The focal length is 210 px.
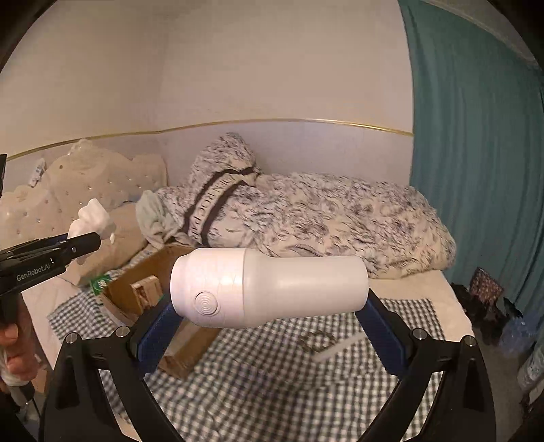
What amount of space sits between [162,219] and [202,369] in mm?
692

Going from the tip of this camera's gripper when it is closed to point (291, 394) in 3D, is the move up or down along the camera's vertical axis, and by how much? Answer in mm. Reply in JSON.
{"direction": "down", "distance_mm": 271}

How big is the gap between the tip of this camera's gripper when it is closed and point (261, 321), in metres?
0.04

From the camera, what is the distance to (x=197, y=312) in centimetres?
8.2

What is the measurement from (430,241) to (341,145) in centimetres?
80.8

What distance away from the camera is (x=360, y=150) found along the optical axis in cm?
114.9

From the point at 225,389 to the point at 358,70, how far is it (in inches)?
62.08

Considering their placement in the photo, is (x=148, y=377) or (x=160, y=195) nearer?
(x=148, y=377)

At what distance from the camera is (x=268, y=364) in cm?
36.9

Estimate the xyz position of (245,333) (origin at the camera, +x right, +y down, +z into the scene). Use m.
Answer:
(-0.061, 0.246, 0.447)

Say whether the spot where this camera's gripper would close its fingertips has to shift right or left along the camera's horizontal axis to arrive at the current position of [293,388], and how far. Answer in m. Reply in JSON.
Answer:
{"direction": "right", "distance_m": 0.040}

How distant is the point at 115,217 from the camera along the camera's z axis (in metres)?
0.77

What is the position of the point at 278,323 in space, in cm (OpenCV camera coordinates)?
(1.6, 23.3, 47.9)

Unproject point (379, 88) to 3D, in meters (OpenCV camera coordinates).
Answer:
(0.664, -0.865, 0.958)

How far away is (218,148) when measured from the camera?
1.04 metres

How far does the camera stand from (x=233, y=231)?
692 millimetres

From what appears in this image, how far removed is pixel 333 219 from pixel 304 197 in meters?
0.15

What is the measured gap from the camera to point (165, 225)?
83.1 centimetres

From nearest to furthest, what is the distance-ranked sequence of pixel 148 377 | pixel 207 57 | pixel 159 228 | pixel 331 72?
pixel 148 377, pixel 159 228, pixel 331 72, pixel 207 57

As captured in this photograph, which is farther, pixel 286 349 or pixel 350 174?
pixel 350 174

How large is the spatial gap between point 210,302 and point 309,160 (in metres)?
1.31

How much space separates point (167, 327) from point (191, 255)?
0.04 m

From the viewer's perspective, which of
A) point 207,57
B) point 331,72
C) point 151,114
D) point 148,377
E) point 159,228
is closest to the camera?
point 148,377

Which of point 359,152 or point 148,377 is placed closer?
point 148,377

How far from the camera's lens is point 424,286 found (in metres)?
0.56

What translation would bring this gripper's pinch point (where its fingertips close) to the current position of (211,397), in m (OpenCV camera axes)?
(-0.111, 0.272, 0.151)

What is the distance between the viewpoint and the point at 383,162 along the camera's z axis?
112.0 cm
